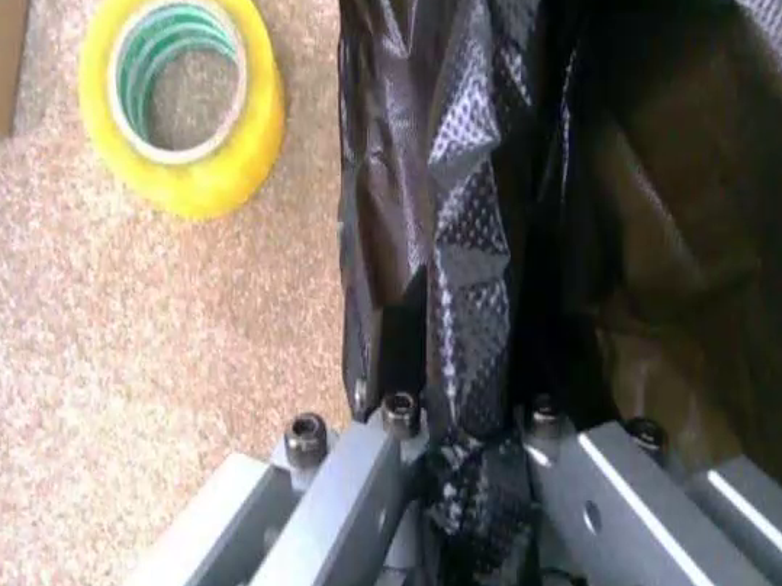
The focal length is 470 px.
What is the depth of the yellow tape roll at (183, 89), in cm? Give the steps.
Real span ≈ 12.3 cm
Opposite edges: (82, 117), (276, 65)
Span in the image = sqrt((276 - 82)^2 + (117 - 65)^2) = 201 px
Distance = focal length * real span / span in the image = 470 * 12.3 / 201 = 28.8 cm
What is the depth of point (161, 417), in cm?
32.0
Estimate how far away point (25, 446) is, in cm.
31.2
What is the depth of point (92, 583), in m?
0.307
